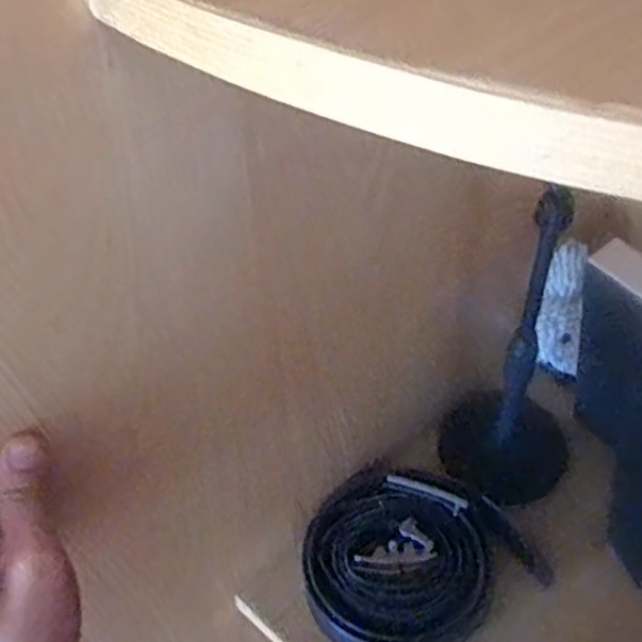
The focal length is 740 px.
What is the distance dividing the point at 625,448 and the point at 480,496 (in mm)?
136

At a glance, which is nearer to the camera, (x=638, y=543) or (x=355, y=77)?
(x=355, y=77)

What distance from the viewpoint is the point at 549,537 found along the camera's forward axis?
58.9 cm

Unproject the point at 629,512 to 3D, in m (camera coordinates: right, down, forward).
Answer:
(0.253, 0.157, 0.604)

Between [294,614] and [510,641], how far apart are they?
0.159m

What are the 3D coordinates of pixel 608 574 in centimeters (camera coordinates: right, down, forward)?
(22.4, 19.7, 57.6)

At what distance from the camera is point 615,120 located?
6.42 inches

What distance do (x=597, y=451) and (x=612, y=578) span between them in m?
0.105

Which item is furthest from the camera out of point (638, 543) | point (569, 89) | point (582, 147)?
point (638, 543)

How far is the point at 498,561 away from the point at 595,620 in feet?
0.260

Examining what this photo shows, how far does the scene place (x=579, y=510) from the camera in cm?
60.8

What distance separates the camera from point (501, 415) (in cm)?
60.9

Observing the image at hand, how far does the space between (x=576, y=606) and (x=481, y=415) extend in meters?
0.157

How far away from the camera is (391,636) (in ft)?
1.755

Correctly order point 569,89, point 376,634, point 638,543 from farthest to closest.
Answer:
point 638,543
point 376,634
point 569,89

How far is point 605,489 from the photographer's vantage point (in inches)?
24.36

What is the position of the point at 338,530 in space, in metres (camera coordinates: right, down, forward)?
(0.013, 0.162, 0.577)

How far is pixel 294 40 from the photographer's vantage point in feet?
0.635

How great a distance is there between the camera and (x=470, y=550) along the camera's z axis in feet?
1.886

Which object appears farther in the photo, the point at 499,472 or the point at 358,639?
the point at 499,472

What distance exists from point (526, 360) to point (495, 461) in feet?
0.310

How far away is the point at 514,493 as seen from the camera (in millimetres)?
602
